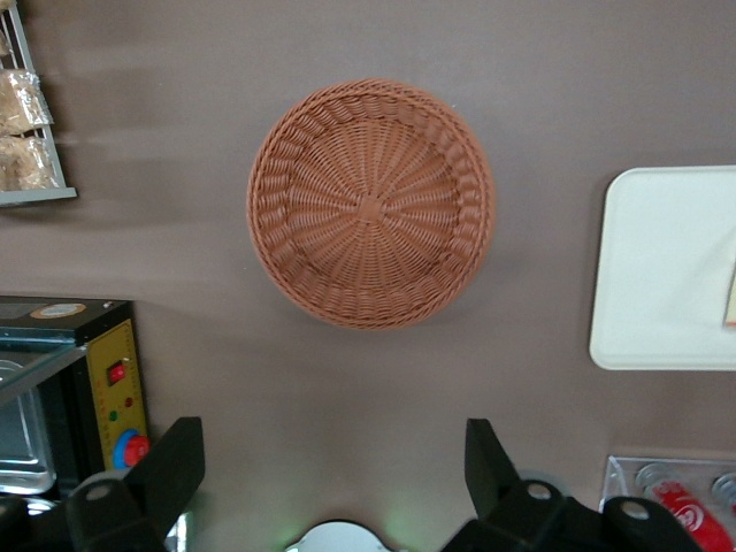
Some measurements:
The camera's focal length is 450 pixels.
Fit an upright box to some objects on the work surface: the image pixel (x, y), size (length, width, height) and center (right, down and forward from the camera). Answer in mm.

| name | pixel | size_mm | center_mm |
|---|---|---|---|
| brown wicker basket | [372, 201] | [281, 281, 60] | [4, -81, 551] |

